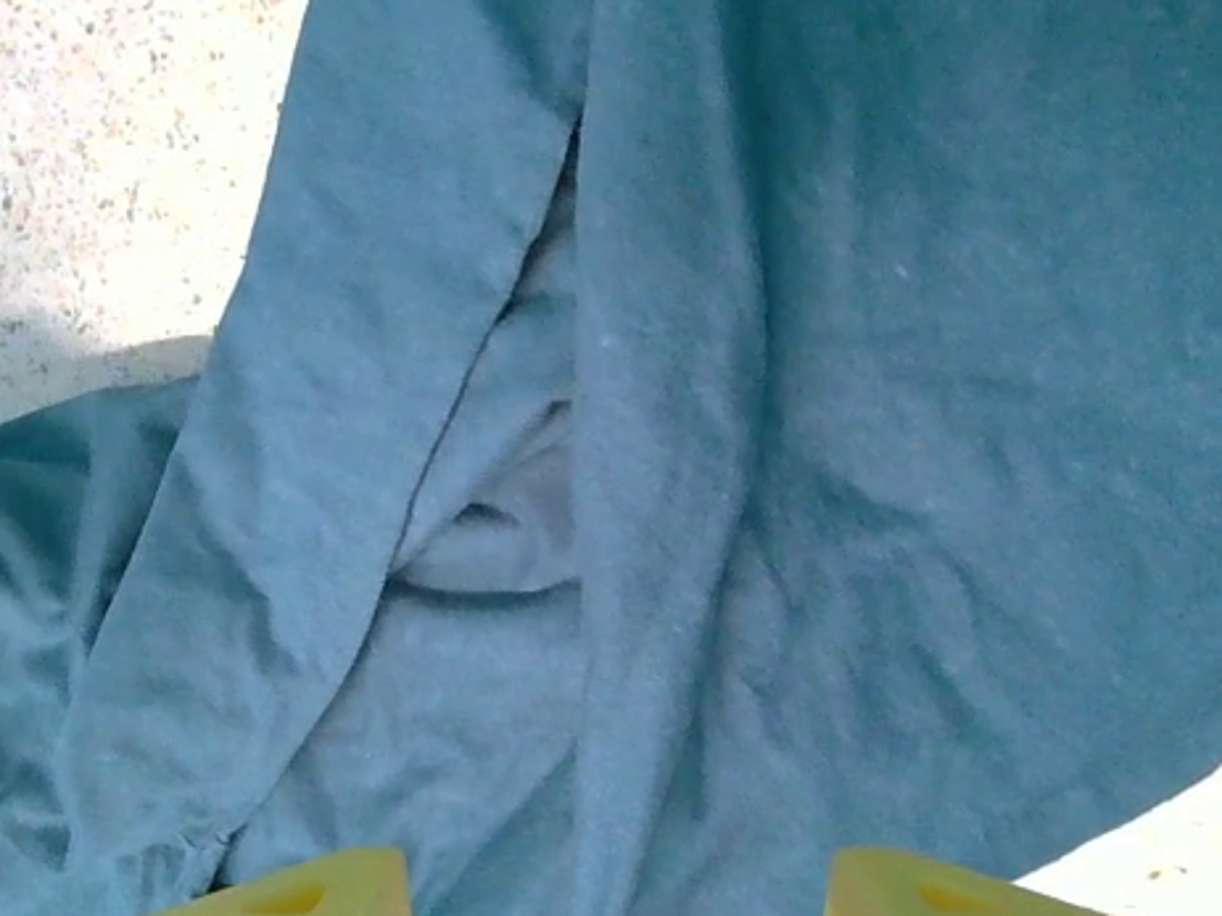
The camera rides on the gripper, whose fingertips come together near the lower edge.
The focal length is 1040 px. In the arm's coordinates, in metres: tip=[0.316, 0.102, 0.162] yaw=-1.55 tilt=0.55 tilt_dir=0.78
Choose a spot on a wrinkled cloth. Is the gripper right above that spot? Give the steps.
Wrinkled cloth: pixel (816, 386)
Going straight down, the gripper lands at: (876, 619)
Error right in the picture: about -0.013 m
Error up in the picture: about 0.052 m
Picture right, in the arm's axes = (cos(yaw), sin(yaw)) = (cos(-1.55), sin(-1.55)) = (0.021, -1.000)
Picture up, in the arm's axes = (-sin(yaw), cos(yaw)) = (1.000, 0.021)
Move = error right * picture right + error up * picture up = -0.013 * (0.021, -1.000) + 0.052 * (1.000, 0.021) = (0.052, 0.014) m
New position = tip + move = (0.316, 0.102) + (0.052, 0.014) = (0.368, 0.116) m
Distance to move = sqrt(0.052^2 + 0.014^2) = 0.054 m
Lined up (within 0.02 m)? 0.054 >= 0.02, so no
